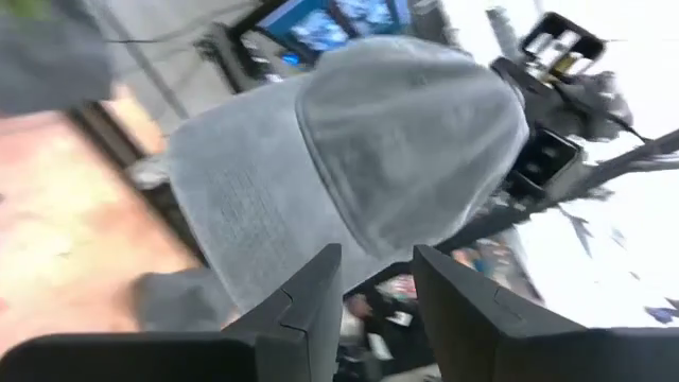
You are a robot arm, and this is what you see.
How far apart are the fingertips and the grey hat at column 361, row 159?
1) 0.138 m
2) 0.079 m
2
